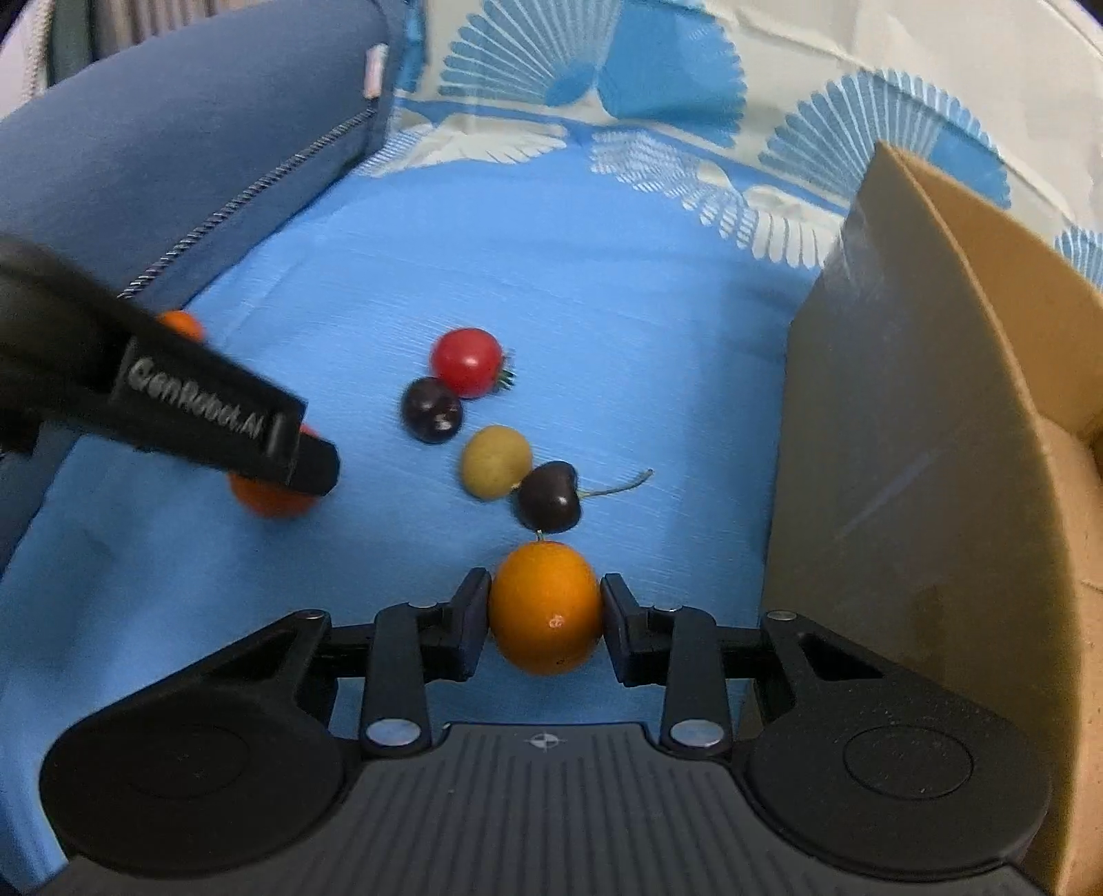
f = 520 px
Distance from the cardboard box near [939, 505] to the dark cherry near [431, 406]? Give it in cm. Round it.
18
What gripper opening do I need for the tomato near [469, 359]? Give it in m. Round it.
0.03
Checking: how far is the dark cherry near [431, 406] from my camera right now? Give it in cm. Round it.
20
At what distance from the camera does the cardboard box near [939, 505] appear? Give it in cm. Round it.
10
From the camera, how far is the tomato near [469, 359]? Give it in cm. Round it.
21
